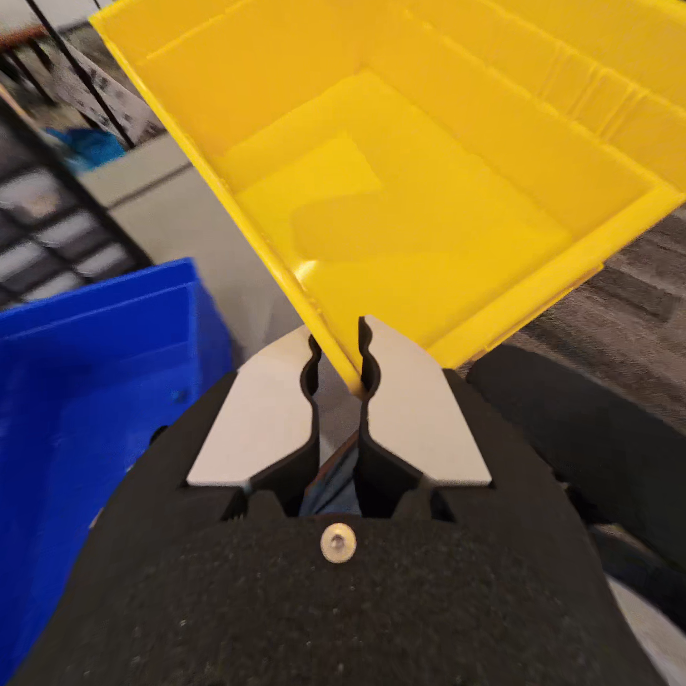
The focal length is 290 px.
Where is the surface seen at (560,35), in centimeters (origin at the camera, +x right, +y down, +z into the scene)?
(11.6, -16.4, 15.4)

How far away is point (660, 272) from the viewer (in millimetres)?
1116

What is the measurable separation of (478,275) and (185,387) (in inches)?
11.95

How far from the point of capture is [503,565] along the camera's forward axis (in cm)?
4.6

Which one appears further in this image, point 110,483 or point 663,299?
point 663,299

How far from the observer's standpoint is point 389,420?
76 millimetres

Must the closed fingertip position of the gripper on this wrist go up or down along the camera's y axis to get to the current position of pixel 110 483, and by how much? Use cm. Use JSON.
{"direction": "down", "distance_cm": 14.1}

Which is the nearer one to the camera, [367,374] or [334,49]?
[367,374]

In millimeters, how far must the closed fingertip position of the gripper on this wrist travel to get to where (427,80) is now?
225

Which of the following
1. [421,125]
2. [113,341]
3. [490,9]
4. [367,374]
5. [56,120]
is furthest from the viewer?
[56,120]

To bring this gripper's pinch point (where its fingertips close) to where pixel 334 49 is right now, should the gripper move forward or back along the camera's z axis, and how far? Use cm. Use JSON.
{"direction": "forward", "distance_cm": 10.2}

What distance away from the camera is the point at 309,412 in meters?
0.08

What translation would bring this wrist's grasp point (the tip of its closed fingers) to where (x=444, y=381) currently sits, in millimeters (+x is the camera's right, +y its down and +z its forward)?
(33, 22, -54)

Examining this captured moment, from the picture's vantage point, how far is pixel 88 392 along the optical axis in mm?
320

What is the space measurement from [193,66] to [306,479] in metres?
0.29

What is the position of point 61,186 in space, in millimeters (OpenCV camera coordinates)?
(-290, -161, 297)

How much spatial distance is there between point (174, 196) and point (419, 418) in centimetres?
60.5

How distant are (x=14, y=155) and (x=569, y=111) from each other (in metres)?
0.45

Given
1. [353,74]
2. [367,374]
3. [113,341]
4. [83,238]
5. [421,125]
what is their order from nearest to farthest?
[367,374]
[421,125]
[353,74]
[113,341]
[83,238]

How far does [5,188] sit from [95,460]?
0.27 m

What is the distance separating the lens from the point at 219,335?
0.29m

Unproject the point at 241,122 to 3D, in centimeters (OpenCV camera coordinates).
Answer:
(-8.8, -19.0, 24.8)

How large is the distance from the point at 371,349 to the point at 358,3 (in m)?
0.30

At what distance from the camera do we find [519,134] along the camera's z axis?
0.20 m

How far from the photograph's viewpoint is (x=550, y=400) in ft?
0.84

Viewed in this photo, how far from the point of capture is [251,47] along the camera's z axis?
8.52 inches
